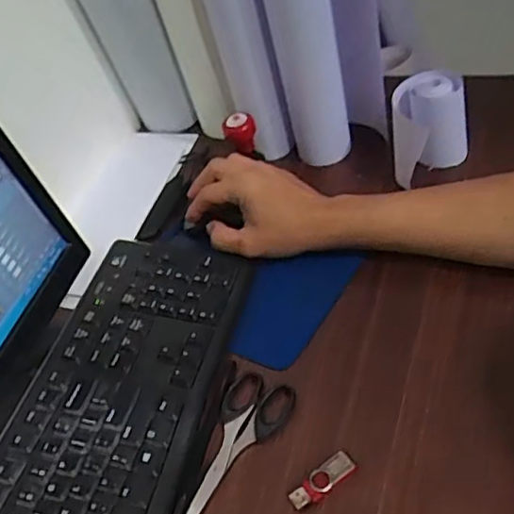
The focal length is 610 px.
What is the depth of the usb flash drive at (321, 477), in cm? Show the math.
Opposite edges: (293, 506), (350, 456)
True span: about 5.5 cm
Apparent span = sqrt((350 - 293)^2 + (506 - 456)^2) = 76 px
Depth = focal length * true span / apparent span = 610 * 5.5 / 76 = 44.1 cm
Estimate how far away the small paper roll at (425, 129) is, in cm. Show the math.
Opposite edges: (404, 80), (410, 188)
True span: about 10.9 cm
Apparent span = sqrt((410 - 404)^2 + (188 - 80)^2) = 108 px
Depth = focal length * true span / apparent span = 610 * 10.9 / 108 = 61.6 cm
